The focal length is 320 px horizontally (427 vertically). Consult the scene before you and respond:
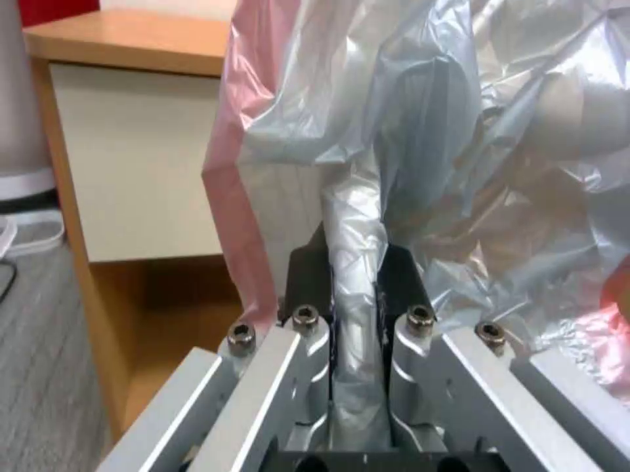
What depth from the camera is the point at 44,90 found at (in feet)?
0.87

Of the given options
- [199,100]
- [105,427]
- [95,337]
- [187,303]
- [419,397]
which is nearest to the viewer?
[419,397]

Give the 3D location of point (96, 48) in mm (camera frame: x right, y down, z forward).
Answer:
(-177, -113, 254)

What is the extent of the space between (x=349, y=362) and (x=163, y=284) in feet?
2.10

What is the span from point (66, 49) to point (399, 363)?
305mm

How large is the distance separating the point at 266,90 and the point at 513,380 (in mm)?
111

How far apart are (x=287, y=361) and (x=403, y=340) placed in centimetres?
3.3

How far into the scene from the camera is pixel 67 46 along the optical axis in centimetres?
24.9

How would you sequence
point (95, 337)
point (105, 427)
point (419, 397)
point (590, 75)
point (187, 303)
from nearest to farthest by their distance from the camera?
point (419, 397)
point (590, 75)
point (95, 337)
point (105, 427)
point (187, 303)

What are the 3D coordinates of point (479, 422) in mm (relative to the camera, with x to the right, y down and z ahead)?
(36, 31, 70)

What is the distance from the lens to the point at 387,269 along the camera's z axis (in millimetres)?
112

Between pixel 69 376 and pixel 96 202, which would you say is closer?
pixel 96 202

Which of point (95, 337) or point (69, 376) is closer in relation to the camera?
point (95, 337)

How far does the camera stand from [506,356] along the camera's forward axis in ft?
0.28

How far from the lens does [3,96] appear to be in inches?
28.80

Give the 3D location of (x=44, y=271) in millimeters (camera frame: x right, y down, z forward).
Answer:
(-623, 59, 726)

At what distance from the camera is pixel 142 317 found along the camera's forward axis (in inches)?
22.68

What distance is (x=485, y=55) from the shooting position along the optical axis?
12.3 centimetres

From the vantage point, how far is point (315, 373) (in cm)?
9.3

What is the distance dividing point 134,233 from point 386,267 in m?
0.31

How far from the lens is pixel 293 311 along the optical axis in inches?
3.82

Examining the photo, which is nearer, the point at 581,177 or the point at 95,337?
the point at 581,177

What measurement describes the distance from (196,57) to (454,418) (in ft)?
0.93
